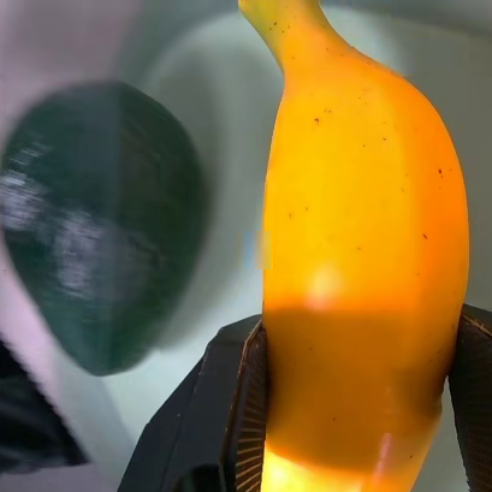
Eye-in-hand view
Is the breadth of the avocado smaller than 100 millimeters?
yep

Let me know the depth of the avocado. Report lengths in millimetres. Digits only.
120

